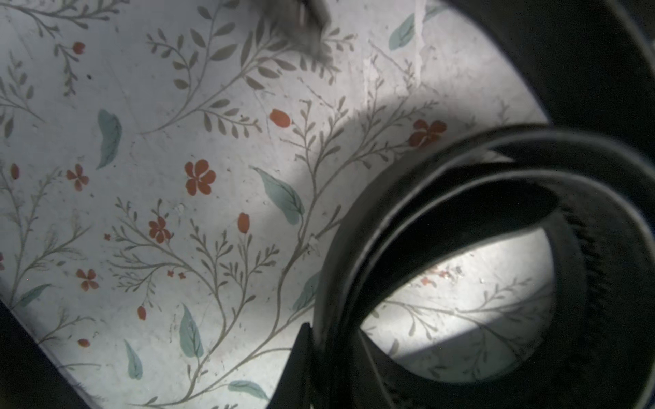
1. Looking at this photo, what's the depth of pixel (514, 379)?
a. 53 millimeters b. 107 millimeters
b
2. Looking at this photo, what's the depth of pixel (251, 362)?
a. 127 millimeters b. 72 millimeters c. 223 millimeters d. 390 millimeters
a
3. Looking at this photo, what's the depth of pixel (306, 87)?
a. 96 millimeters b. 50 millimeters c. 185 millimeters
a
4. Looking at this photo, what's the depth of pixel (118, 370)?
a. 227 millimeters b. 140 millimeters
b
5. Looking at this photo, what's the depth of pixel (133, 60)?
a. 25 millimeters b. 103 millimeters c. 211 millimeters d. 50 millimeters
b
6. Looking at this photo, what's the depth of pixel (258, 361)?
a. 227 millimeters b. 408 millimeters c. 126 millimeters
c
